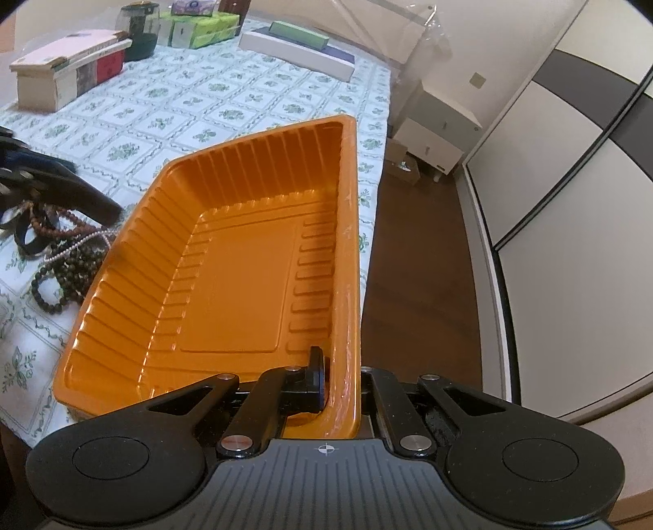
Report the depth value at the spot at pixel (370, 271). A rough figure will do. Reply in plain English.
=> Seen from the camera, the spot at pixel (370, 271) lies at a depth of 1.1 meters.
Range to the spot at pixel (489, 233)? A rough figure will do. Reply in plain English.
=> Relative to the camera, the spot at pixel (489, 233) sits at a depth of 1.4 meters.
How far back from the lens is the spot at pixel (459, 177)? A rough figure will do. Reply in plain English.
=> Seen from the camera, the spot at pixel (459, 177) lies at a depth of 1.8 meters.
how far behind the spot at pixel (532, 193), depth-wise, is the spot at pixel (459, 88)? A rough figure will do. Reply in plain English.
=> The spot at pixel (459, 88) sits deeper in the scene than the spot at pixel (532, 193), by 0.4 meters.
What's the distance to the spot at pixel (426, 91) from the camera position? A rough figure will do. Reply in plain English.
=> The picture puts the spot at pixel (426, 91) at a depth of 1.4 meters.
